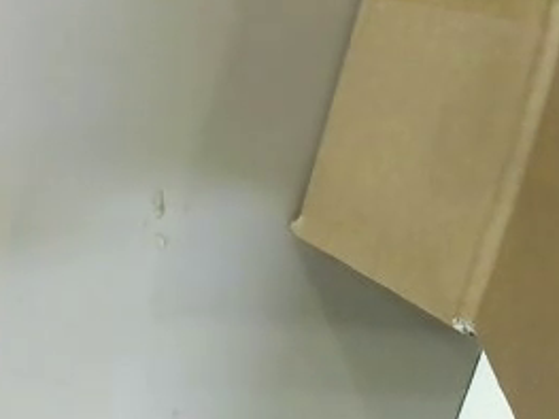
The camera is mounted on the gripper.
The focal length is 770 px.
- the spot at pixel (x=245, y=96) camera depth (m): 0.295
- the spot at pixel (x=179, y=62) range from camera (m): 0.277
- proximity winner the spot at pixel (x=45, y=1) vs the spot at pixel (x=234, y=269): spot at pixel (x=45, y=1)
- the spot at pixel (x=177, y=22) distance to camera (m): 0.274
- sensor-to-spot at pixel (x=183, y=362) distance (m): 0.302
